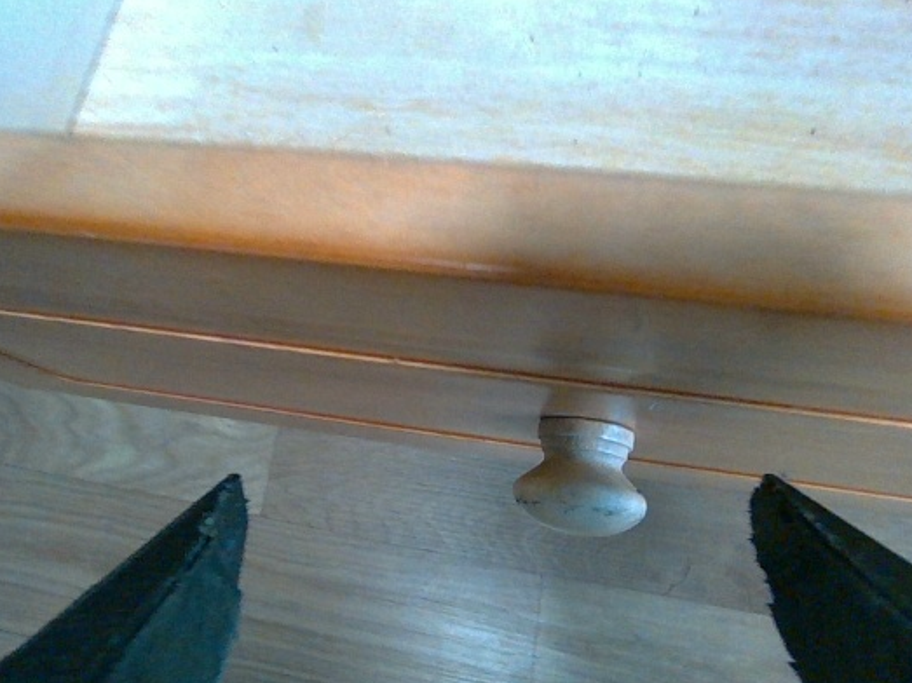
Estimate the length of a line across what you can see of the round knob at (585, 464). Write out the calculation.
True span ≈ 2.1 cm
Opposite edges: (574, 535), (593, 420)
Span in the image = √((593 − 574)² + (535 − 420)²) = 117 px
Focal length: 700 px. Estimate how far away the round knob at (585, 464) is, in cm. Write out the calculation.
Distance from the camera = focal length × true span / span in the image = 700 × 2.1 / 117 = 12.6 cm
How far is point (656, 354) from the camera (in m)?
0.084
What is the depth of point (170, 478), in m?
0.485
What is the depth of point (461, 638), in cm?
42.8
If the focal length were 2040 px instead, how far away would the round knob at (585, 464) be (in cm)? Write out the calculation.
Distance from the camera = focal length × true span / span in the image = 2040 × 2.1 / 117 = 36.6 cm
